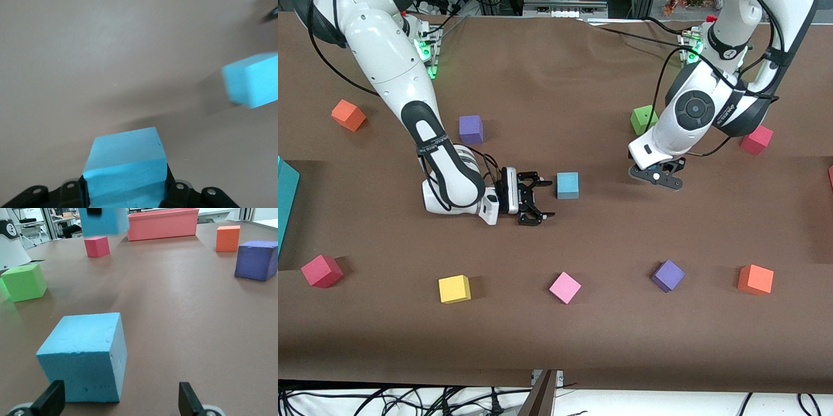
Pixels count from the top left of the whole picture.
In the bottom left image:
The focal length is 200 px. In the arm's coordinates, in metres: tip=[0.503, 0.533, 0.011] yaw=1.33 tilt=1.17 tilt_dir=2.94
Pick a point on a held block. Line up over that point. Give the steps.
Held block: pixel (103, 214)
Going straight down, the gripper lands at: (127, 402)
Gap right in the picture ≈ -0.026 m
Gap up in the picture ≈ 0.249 m
Picture right, in the arm's axes = (cos(yaw), sin(yaw)) = (cos(1.33), sin(1.33)) = (0.238, 0.971)
Picture up, in the arm's axes = (-sin(yaw), cos(yaw)) = (-0.971, 0.238)
Move = gap right × picture right + gap up × picture up = -0.026 × (0.238, 0.971) + 0.249 × (-0.971, 0.238) = (-0.248, 0.034) m
New position = tip + move = (0.503, 0.533) + (-0.248, 0.034) = (0.255, 0.567) m
Distance to move = √((-0.248)² + 0.034²) = 0.250 m
Lined up before the move (within 0.02 m)? 0.250 ≥ 0.02, so no
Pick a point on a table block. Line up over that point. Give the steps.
Table block: pixel (86, 357)
Going straight down, the gripper lands at: (127, 402)
Gap right in the picture ≈ -0.024 m
Gap up in the picture ≈ 0.001 m
Picture right, in the arm's axes = (cos(yaw), sin(yaw)) = (cos(1.33), sin(1.33)) = (0.238, 0.971)
Picture up, in the arm's axes = (-sin(yaw), cos(yaw)) = (-0.971, 0.238)
Move = gap right × picture right + gap up × picture up = -0.024 × (0.238, 0.971) + 0.001 × (-0.971, 0.238) = (-0.007, -0.023) m
New position = tip + move = (0.503, 0.533) + (-0.007, -0.023) = (0.496, 0.510) m
Distance to move = √((-0.007)² + (-0.023)²) = 0.024 m
Lined up before the move (within 0.02 m)? 0.024 ≥ 0.02, so no
